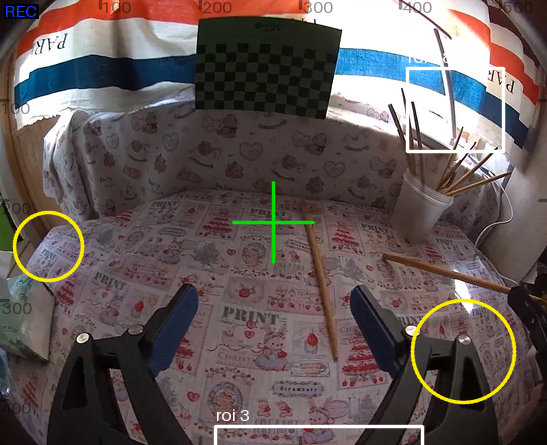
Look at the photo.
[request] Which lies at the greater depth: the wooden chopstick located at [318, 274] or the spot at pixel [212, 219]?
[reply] spot at pixel [212, 219]
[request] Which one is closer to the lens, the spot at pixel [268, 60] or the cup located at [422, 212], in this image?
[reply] spot at pixel [268, 60]
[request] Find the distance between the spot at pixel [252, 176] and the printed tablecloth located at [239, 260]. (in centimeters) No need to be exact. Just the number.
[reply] 15
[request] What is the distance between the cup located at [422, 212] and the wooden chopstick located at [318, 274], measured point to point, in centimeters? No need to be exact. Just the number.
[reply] 19
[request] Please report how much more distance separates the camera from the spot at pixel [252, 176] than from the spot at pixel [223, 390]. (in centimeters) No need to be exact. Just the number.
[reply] 20
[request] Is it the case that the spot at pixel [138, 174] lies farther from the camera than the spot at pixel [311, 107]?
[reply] yep
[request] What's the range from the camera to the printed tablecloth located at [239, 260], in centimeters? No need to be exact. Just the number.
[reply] 24
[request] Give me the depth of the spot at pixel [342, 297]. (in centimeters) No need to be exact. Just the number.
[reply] 21
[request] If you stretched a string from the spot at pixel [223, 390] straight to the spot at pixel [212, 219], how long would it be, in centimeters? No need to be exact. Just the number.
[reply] 22
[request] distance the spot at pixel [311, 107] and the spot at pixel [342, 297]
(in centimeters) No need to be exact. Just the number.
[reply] 23
